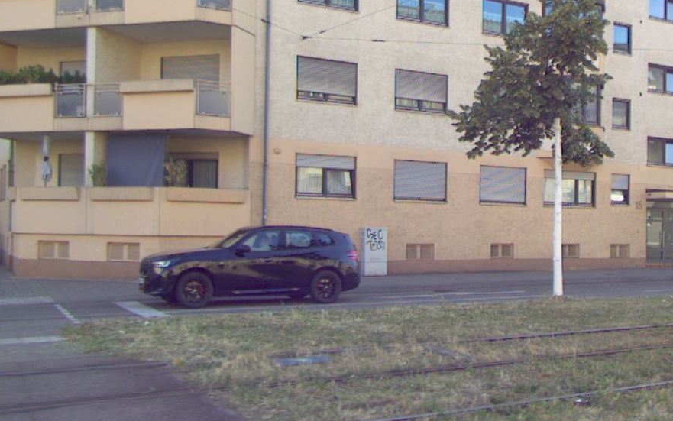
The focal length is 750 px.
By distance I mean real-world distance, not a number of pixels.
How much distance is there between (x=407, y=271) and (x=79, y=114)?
1012cm

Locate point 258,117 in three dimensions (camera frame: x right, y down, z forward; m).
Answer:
(-2.18, -2.57, 21.99)

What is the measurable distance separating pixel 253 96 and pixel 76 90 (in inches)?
189

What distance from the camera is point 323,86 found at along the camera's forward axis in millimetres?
22874

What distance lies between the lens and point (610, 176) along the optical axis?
90.1ft

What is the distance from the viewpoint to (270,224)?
2214 cm

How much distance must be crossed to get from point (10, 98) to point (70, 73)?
201 centimetres

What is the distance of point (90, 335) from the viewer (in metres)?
9.26

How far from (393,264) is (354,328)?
14022 millimetres

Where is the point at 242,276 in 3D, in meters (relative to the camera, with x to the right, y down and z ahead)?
(-1.92, 1.32, 15.94)

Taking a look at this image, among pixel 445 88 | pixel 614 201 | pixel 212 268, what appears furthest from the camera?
pixel 614 201

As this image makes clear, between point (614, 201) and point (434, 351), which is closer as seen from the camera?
point (434, 351)

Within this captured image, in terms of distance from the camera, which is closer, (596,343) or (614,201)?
(596,343)

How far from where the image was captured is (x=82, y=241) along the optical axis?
21700 mm

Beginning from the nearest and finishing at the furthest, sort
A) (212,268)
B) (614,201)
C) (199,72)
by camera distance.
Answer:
(212,268), (199,72), (614,201)

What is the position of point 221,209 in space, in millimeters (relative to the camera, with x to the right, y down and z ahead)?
(-3147, -21, 21477)

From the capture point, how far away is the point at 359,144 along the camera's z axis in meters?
23.2

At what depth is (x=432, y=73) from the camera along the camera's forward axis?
2436 cm

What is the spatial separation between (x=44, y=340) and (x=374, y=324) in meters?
3.96

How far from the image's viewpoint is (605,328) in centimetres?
989

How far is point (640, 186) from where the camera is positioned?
28.0 meters

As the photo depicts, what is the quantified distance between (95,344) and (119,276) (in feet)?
41.5

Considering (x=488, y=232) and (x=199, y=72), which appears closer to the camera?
(x=199, y=72)
